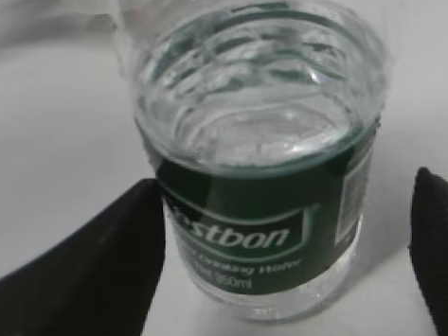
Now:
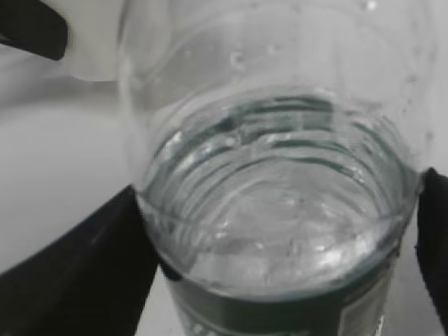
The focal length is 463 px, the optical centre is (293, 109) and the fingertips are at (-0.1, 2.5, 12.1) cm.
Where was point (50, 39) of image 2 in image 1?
out of view
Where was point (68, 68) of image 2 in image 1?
[67, 4]
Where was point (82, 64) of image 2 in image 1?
out of view
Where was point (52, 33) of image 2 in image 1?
out of view
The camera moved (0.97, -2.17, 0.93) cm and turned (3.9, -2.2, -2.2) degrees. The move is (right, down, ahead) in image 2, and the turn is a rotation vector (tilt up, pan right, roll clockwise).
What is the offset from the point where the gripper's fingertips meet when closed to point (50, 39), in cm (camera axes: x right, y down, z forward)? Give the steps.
In image 1: out of view, so can't triangulate
Estimated depth ≈ 20.7 cm
Right of the camera ≈ -10.7 cm
Down from the camera ≈ -3.1 cm
From the fingertips = (right, down, depth) − fingertips = (-10.7, -3.1, 20.7) − (-0.1, 2.5, 12.1) = (-10.6, -5.6, 8.6) cm
Is that point where the fingertips would close? no
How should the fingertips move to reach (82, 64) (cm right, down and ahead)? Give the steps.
In image 1: out of view, so can't triangulate
Estimated depth ≈ 22.5 cm
Right of the camera ≈ -10.1 cm
Down from the camera ≈ -2.2 cm
From the fingertips = (right, down, depth) − fingertips = (-10.1, -2.2, 22.5) − (-0.1, 2.5, 12.1) = (-10.0, -4.7, 10.4) cm
Is that point where the fingertips would close? no
